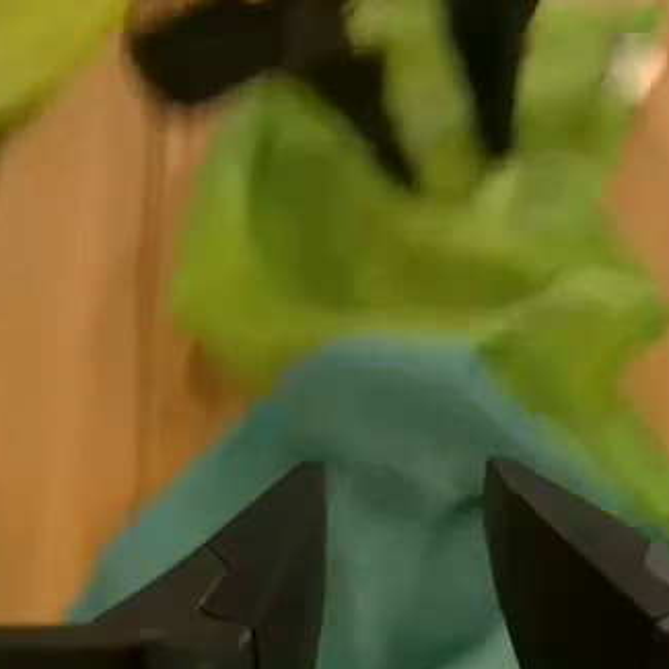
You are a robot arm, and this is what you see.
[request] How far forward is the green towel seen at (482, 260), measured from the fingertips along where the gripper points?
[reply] 14.9cm
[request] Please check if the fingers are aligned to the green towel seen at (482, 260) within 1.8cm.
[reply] no
